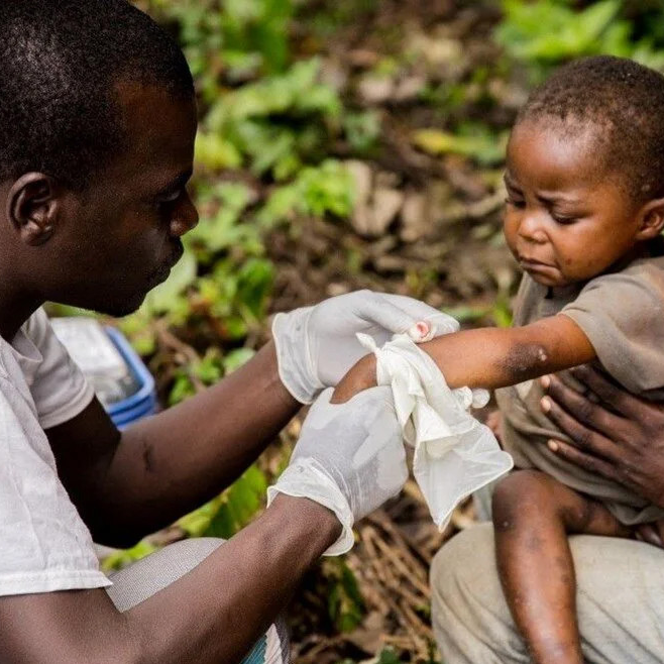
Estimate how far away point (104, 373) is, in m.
3.020
